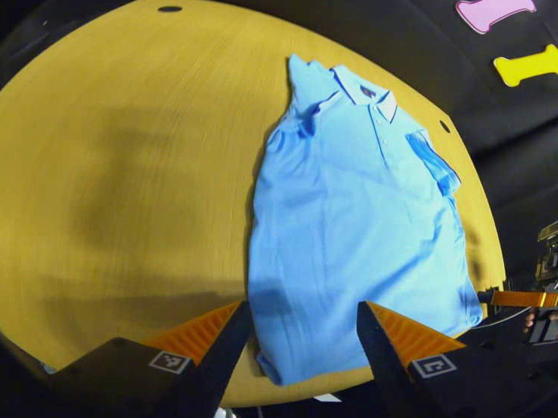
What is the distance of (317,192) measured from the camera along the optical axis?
0.757 ft

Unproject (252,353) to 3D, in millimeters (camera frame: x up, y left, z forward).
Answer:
(-127, 24, 152)

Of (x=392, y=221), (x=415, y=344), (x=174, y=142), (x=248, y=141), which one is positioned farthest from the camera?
(x=392, y=221)

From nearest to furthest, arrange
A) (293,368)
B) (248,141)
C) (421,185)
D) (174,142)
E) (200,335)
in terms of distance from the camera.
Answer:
(200,335) < (293,368) < (174,142) < (248,141) < (421,185)

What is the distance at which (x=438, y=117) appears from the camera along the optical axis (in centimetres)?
57.7

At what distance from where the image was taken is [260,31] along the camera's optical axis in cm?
33.4

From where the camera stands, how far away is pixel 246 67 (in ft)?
0.887

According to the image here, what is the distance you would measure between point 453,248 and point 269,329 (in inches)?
13.24

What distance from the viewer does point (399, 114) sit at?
41.2 centimetres

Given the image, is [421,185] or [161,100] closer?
[161,100]

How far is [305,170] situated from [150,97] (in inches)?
7.27

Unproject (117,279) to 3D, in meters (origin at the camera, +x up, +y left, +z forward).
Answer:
(-0.056, 0.113, 0.129)

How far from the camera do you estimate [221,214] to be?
183mm

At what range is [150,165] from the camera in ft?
0.558

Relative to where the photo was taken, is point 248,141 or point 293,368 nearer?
point 293,368

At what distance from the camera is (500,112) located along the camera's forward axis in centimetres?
50.1

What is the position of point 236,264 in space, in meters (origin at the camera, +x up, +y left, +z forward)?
(-0.048, 0.032, 0.174)

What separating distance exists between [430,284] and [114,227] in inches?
13.96

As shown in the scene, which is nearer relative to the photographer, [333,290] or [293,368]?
[293,368]

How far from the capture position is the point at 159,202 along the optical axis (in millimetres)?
164

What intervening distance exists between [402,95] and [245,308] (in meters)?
0.630

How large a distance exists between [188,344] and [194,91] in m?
0.255

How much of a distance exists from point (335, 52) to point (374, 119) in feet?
0.814
